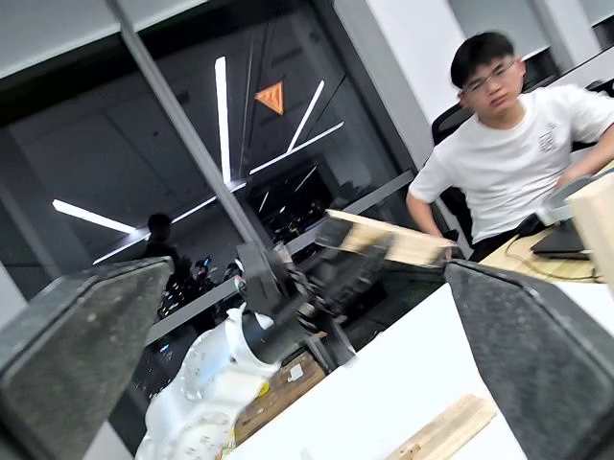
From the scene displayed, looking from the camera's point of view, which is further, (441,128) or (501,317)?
(441,128)

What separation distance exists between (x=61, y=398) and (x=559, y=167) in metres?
1.354

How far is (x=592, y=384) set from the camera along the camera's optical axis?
4.6 cm

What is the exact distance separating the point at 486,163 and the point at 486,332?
48.00 inches

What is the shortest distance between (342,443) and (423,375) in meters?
0.161

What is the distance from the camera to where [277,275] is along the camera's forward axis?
0.823 feet

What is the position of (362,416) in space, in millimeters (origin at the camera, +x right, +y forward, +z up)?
(87, 453, -263)

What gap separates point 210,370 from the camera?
24.6 centimetres

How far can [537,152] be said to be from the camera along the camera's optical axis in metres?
0.988

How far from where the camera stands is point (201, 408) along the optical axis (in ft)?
0.801

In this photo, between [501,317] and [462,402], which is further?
[462,402]

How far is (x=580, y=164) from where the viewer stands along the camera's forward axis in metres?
0.872

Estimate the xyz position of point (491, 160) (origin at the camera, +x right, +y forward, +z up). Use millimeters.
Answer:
(673, 1060, 314)

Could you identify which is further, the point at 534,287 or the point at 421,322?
the point at 421,322

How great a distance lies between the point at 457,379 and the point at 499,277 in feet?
1.402

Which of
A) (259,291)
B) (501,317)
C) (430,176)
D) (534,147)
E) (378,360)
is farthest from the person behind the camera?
(430,176)

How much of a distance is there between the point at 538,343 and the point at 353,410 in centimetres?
48.6

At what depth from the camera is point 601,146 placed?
868 millimetres

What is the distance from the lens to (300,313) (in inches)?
9.46

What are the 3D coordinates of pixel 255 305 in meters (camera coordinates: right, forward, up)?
(-0.042, 0.243, -0.049)

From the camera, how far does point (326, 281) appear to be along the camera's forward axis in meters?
0.251

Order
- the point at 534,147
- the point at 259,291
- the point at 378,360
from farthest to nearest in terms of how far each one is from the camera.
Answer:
the point at 534,147 > the point at 378,360 > the point at 259,291

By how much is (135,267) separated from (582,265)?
26.49 inches
